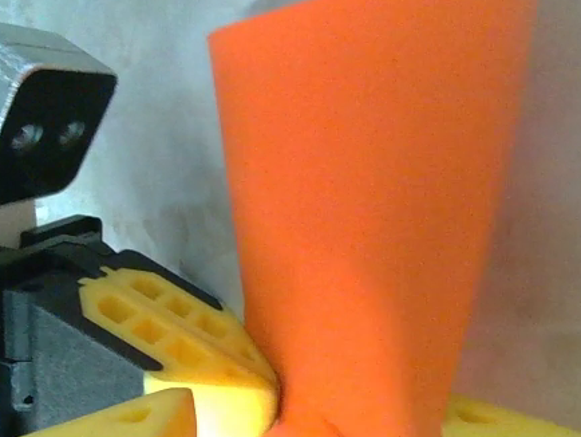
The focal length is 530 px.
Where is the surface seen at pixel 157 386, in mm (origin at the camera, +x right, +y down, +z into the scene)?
(-33, 41, 130)

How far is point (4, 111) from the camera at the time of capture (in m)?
0.12

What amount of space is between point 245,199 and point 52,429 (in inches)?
3.41

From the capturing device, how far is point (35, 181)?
15.1cm

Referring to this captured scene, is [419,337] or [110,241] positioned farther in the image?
[110,241]

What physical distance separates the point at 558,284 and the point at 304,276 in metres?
0.06

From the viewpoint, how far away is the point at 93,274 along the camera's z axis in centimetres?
15.7

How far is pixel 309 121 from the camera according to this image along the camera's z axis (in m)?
0.13

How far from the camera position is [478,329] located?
0.339 ft

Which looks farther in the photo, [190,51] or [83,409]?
[190,51]

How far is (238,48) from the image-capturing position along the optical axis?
5.66 inches

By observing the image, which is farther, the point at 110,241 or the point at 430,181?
the point at 110,241

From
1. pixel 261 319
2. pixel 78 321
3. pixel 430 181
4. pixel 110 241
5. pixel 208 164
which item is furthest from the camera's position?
pixel 110 241

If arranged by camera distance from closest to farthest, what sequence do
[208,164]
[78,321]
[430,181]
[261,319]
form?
[430,181], [78,321], [261,319], [208,164]

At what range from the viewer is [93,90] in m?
0.15

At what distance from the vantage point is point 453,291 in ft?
0.34

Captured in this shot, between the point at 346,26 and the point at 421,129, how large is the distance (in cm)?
3.0

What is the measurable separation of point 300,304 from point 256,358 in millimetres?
28

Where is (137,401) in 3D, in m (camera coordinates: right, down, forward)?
(-0.024, 0.029, 0.084)

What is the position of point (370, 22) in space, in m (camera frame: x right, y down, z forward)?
(0.017, -0.041, 0.109)

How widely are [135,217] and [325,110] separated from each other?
5.30 inches

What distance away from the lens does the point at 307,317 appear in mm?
137
